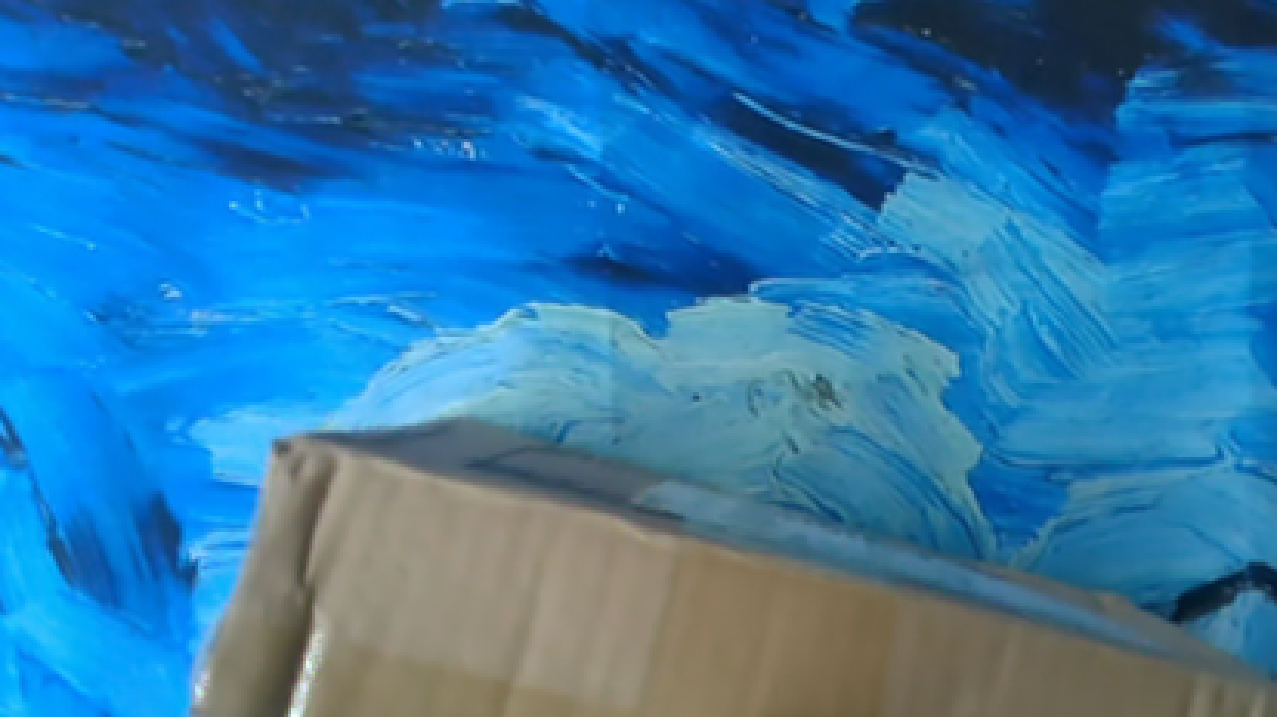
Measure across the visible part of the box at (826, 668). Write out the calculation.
Real span ≈ 20.6 cm
Edges: (196, 678), (1238, 663)
Span in the image = √((1238 - 196)² + (678 - 663)²) = 1042 px
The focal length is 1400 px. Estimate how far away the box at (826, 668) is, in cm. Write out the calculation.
Depth = focal length × real span / span in the image = 1400 × 20.6 / 1042 = 27.7 cm
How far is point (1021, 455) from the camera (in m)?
0.413
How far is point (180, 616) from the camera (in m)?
0.409
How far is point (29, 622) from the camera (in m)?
0.409
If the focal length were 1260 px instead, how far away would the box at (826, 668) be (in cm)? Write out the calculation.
Depth = focal length × real span / span in the image = 1260 × 20.6 / 1042 = 24.9 cm
